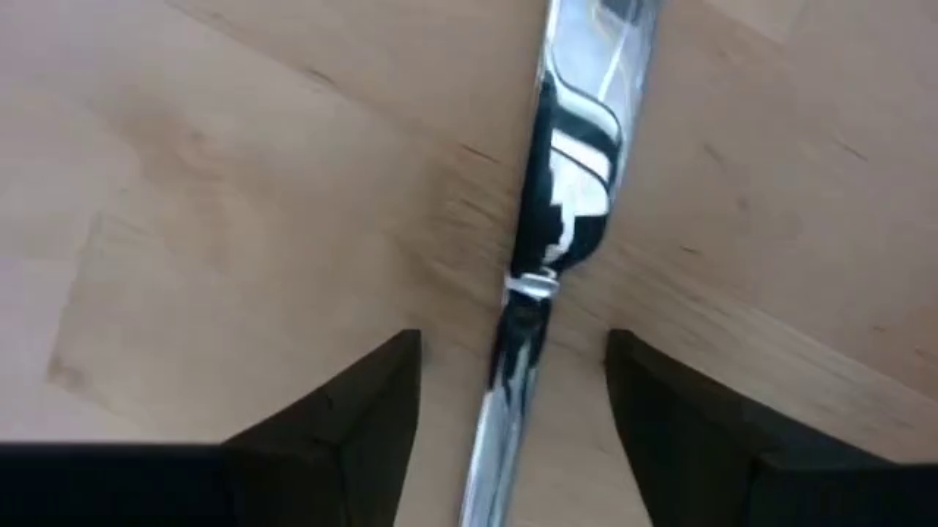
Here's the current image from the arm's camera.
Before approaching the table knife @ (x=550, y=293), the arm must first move 0 cm right and 2 cm up.
